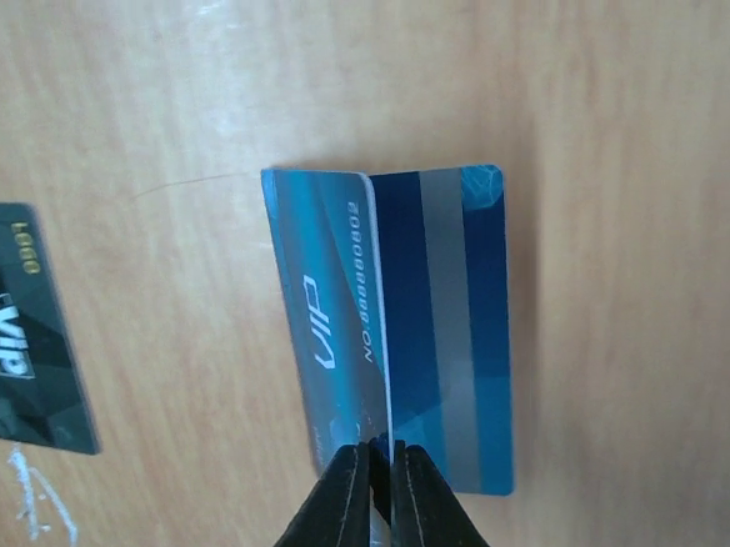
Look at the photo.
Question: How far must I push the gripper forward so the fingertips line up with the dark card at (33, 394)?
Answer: 59mm

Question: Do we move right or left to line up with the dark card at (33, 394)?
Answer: Left

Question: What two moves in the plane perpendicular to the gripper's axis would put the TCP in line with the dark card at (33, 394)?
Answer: Left: 116mm, down: 28mm

